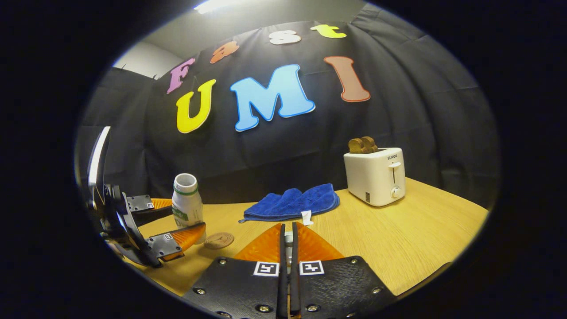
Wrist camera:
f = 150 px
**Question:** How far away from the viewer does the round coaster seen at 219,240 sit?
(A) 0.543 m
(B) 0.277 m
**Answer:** B

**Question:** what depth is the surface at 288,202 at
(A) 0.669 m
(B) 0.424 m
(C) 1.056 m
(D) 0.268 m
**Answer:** B

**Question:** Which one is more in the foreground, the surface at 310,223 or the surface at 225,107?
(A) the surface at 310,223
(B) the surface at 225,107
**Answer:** A

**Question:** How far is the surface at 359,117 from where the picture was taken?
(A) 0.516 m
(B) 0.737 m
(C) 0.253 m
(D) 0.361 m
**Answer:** A

